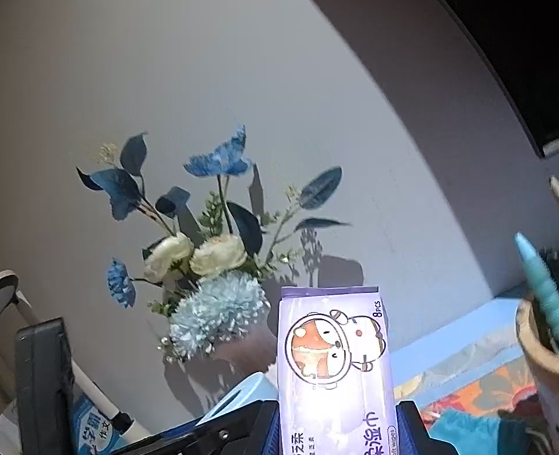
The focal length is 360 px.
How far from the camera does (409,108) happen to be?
0.364 metres

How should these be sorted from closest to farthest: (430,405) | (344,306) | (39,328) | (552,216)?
(344,306)
(39,328)
(430,405)
(552,216)

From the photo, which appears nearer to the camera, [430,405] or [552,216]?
[430,405]

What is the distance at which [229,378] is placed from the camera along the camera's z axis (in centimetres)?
51.0

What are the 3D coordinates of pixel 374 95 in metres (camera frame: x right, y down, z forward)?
(0.097, -0.150, 0.371)

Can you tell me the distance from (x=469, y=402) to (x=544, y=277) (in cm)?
17.3

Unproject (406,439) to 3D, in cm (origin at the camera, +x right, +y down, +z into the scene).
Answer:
(3.6, 5.9, 8.4)

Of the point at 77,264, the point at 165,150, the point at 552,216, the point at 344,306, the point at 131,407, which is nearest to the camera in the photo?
the point at 344,306

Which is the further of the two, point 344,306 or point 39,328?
point 39,328

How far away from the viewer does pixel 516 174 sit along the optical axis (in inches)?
13.64

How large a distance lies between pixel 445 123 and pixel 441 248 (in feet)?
0.486

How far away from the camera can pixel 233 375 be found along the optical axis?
50.8 centimetres

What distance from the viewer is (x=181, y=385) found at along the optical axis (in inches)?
21.21

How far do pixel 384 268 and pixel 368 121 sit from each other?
17.5cm

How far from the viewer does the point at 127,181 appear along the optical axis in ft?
1.223

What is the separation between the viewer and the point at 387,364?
0.110 m

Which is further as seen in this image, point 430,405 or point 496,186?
point 496,186

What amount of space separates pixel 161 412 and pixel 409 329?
46.4 cm

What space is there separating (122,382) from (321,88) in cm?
57.4

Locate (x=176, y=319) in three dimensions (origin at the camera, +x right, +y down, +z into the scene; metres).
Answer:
(-0.100, 0.083, 0.326)

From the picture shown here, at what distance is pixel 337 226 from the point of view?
416 millimetres

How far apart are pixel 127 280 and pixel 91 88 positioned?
0.286 metres

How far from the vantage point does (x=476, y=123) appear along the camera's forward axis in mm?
348
